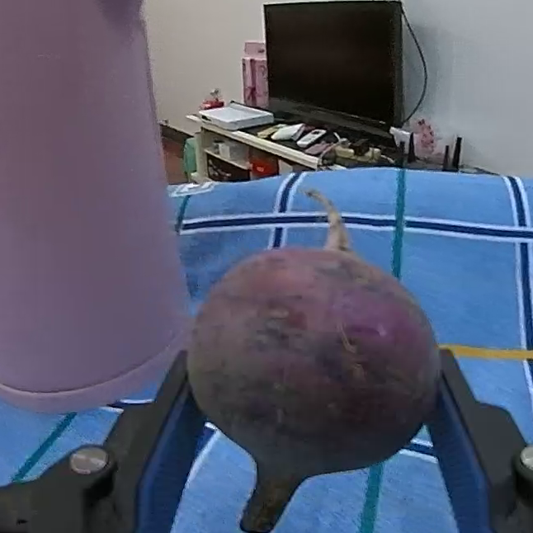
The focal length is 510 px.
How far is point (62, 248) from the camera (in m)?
0.20
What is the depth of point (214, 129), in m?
2.21
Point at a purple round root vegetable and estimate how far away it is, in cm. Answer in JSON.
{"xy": [315, 384], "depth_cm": 8.1}
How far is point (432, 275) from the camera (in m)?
0.29
